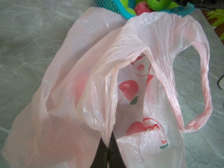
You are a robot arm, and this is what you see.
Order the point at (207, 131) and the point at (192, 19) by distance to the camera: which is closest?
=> the point at (192, 19)
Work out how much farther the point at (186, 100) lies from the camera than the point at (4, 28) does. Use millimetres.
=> 89 millimetres
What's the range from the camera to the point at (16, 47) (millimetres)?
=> 209 millimetres
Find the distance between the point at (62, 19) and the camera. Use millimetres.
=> 264 millimetres
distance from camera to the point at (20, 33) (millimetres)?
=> 221 millimetres
